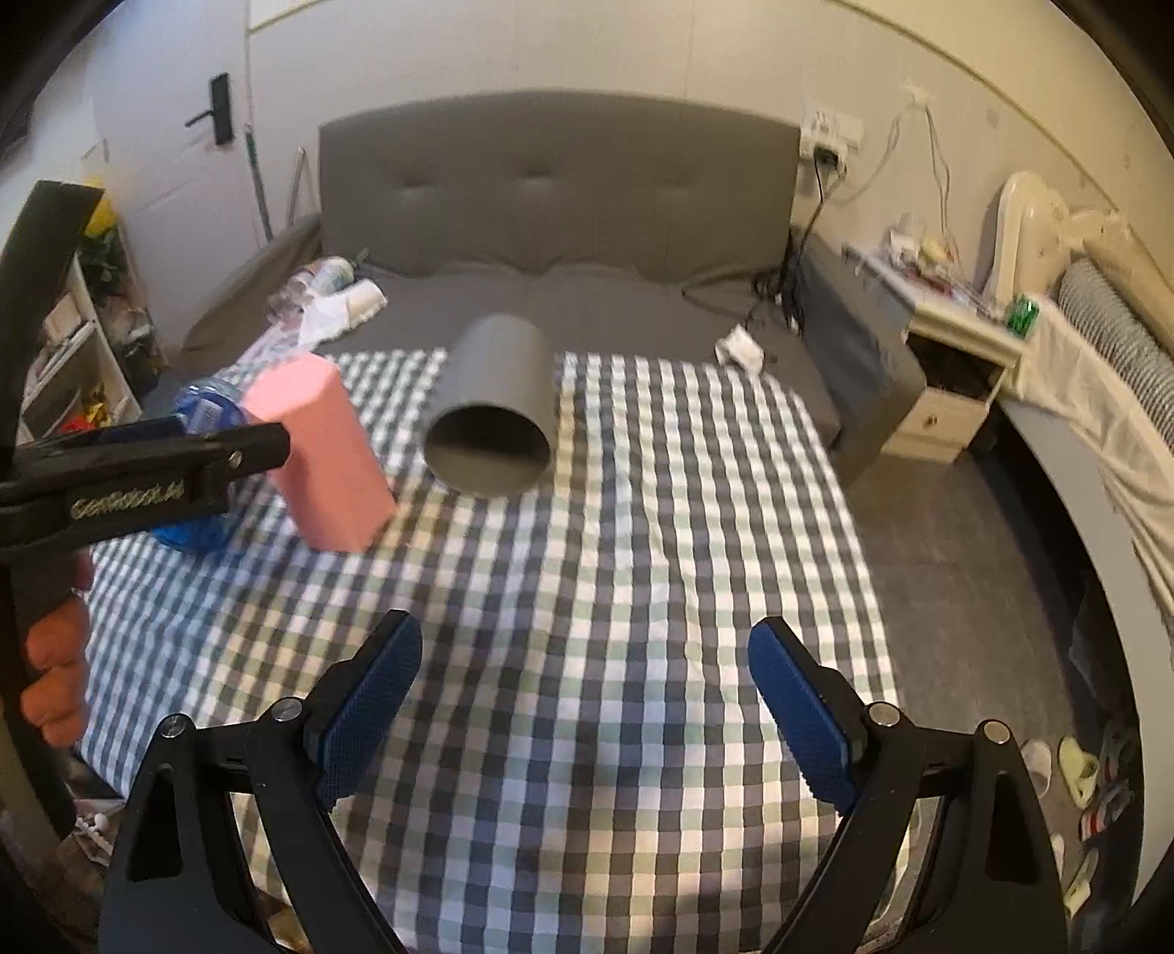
In this image, the depth of the checked cloth at pixel column 585, row 776 is roughly 16.4 cm.
Between the grey cup at pixel column 491, row 425 and the nightstand at pixel column 955, row 343, the nearer to the camera turns out to be the grey cup.
For the grey cup at pixel column 491, row 425, the width is 6.7 cm.
